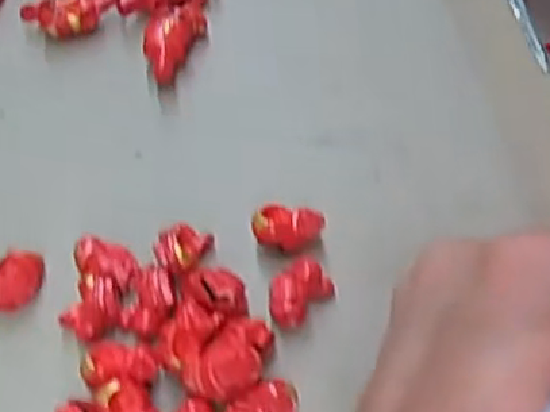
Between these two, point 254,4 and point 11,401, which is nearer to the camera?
point 11,401

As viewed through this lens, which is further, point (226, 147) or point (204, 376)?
point (226, 147)

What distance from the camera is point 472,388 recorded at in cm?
15.9

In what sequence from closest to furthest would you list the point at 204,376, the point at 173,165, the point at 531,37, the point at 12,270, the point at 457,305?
the point at 457,305
the point at 204,376
the point at 12,270
the point at 173,165
the point at 531,37

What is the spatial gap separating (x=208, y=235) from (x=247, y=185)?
1.02 inches

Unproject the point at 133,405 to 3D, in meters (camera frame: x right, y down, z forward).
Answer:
(-0.038, 0.054, 0.228)

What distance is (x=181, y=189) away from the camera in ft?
0.920

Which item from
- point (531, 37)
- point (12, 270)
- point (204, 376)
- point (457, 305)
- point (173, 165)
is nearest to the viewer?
point (457, 305)

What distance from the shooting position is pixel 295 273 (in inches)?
9.63

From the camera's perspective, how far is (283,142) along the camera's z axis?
0.292 meters

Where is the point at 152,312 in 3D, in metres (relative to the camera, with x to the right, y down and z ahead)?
(-0.035, 0.031, 0.244)

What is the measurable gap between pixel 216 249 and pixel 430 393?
0.372ft

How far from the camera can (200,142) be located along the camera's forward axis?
0.959 feet

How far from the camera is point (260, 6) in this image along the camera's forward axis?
327 mm

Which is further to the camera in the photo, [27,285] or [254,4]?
[254,4]

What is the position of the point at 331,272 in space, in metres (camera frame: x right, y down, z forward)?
(0.017, 0.020, 0.259)

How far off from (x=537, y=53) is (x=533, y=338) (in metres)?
0.178

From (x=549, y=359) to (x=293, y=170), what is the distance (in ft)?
0.450

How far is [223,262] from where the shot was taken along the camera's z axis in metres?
0.263

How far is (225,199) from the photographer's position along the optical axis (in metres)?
0.275

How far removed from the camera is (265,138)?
0.962ft

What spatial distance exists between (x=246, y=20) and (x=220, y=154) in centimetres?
6.2
